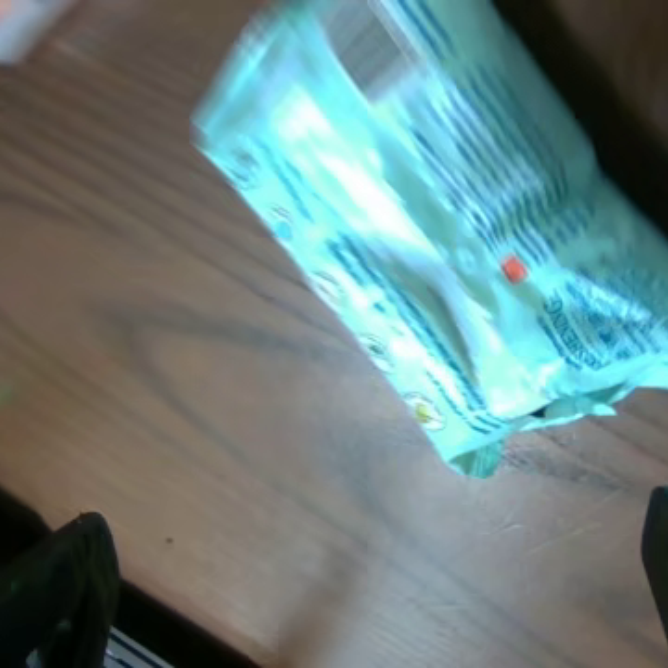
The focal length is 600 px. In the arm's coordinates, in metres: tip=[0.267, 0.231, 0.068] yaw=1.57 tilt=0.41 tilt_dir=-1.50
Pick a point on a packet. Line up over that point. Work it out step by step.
Packet: pixel (394, 140)
Spot straight below the gripper: (455, 390)
Gap right in the image ≈ -0.016 m
Gap up in the image ≈ 0.055 m
Image right, in the arm's axes = (cos(yaw), sin(yaw)) = (cos(1.57), sin(1.57)) = (0.001, 1.000)
Image up, in the arm's axes = (-sin(yaw), cos(yaw)) = (-1.000, 0.001)
Move = gap right × image right + gap up × image up = -0.016 × (0.001, 1.000) + 0.055 × (-1.000, 0.001) = (-0.055, -0.016) m
Goal = tip + move = (0.267, 0.231) + (-0.055, -0.016) = (0.212, 0.215) m
Length of the move = √((-0.055)² + (-0.016)²) = 0.057 m
Lined up before moving (within 0.02 m)? 0.057 ≥ 0.02, so no
